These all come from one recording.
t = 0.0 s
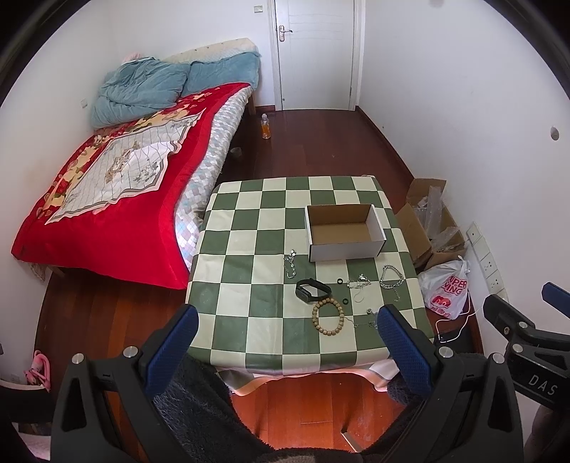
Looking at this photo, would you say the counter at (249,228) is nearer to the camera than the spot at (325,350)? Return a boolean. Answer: False
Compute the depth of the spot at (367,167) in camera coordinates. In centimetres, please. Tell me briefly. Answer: 150 cm or so.
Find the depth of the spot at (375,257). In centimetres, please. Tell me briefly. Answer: The spot at (375,257) sits about 53 cm away.
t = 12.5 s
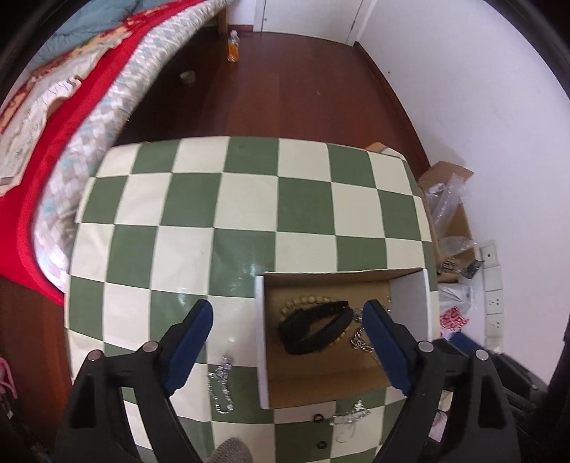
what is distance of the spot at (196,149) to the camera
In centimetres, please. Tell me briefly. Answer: Estimated at 29 cm.
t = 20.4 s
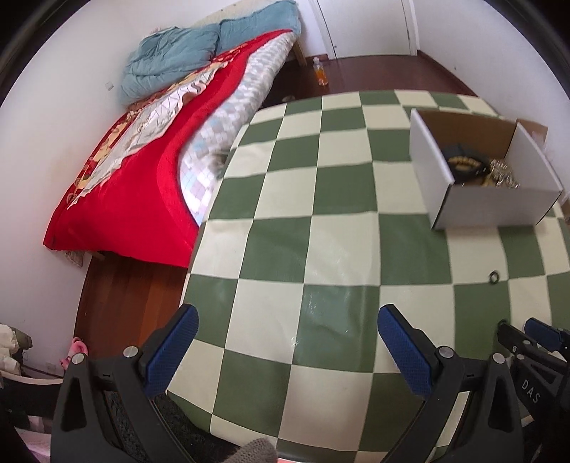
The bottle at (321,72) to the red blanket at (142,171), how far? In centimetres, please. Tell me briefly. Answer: Straight line: 148 cm.
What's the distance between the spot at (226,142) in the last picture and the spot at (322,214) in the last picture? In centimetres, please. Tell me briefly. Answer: approx 32 cm
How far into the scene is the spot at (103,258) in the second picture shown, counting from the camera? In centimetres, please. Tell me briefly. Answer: 22 cm, roughly.
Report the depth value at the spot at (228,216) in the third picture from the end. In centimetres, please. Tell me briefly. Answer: Looks like 63 cm.
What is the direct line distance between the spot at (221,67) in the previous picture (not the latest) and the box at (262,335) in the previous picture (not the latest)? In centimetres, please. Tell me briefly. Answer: Just about 149 cm.
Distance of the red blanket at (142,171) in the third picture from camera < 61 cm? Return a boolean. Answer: True
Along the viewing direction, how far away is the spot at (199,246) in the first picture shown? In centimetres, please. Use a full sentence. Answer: The spot at (199,246) in the first picture shown sits about 57 cm away.
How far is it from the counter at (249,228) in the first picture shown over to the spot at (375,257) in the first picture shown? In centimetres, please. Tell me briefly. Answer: About 35 cm, straight-line.
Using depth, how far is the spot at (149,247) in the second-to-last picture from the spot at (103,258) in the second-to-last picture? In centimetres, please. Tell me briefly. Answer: Best guess: 8 cm.
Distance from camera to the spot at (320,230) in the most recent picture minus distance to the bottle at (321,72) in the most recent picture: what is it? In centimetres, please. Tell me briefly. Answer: That's about -99 cm.
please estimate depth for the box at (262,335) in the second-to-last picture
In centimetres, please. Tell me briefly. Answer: Looks like 16 cm.
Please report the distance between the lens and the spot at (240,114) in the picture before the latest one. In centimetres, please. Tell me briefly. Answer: 89 cm from the camera.
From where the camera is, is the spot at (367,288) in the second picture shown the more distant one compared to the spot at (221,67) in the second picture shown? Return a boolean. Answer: False
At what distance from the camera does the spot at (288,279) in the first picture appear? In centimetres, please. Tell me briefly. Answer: 51 cm from the camera.
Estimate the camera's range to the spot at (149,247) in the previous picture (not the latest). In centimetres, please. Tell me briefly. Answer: It's 24 cm away.
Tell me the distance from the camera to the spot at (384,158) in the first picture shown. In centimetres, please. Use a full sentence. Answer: The spot at (384,158) in the first picture shown sits about 158 cm away.
